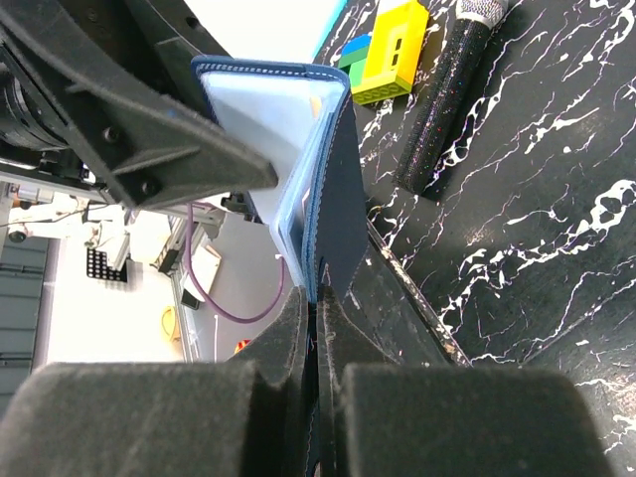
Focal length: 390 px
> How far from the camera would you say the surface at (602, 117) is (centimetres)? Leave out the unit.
32.0
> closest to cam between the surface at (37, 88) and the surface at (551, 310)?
surface at (37, 88)
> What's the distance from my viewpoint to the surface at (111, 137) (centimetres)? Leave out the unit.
17.5
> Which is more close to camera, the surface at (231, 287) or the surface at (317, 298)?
surface at (317, 298)
